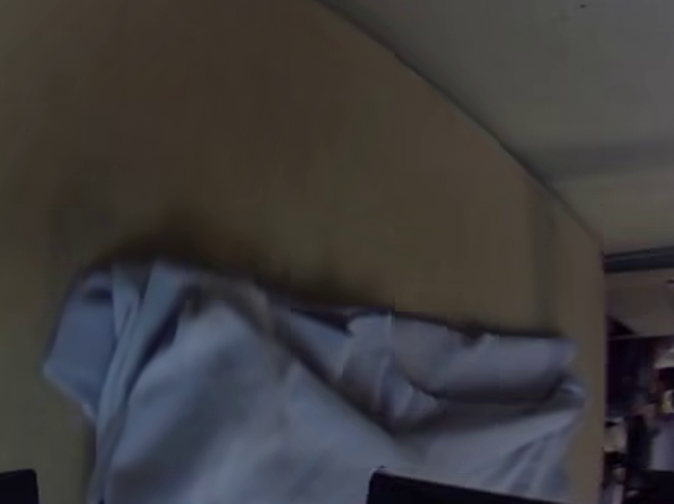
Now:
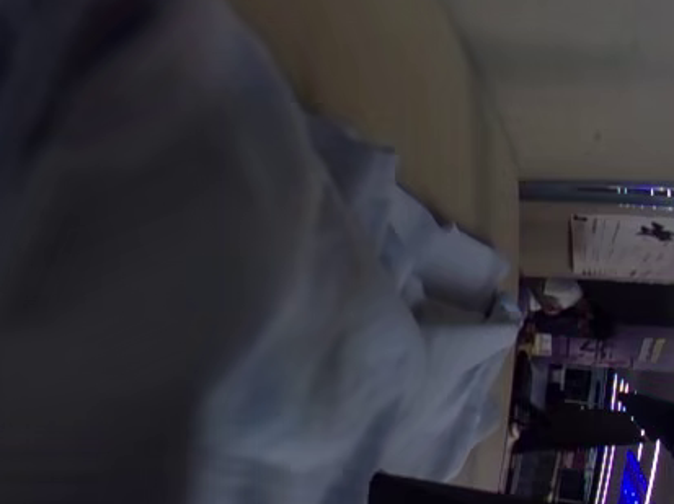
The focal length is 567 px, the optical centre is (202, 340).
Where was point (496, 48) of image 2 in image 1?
[545, 150]
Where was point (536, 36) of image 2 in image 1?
[576, 135]
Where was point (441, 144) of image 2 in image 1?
[486, 260]
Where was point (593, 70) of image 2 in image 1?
[639, 154]
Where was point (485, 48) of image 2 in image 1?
[535, 151]
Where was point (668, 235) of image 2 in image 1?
out of view
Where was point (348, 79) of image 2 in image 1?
[368, 243]
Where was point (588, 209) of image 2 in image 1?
out of view
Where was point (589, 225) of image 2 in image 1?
out of view
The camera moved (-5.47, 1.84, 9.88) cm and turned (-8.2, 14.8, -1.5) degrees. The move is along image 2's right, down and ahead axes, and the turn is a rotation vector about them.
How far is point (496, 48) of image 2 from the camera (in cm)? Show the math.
Match in image 1: (545, 150)
Lens distortion: too large to triangulate
Depth by eye ~ 46.0 cm
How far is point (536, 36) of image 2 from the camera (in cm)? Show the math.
Match in image 1: (576, 135)
Lens distortion: too large to triangulate
Depth by eye ~ 42.0 cm
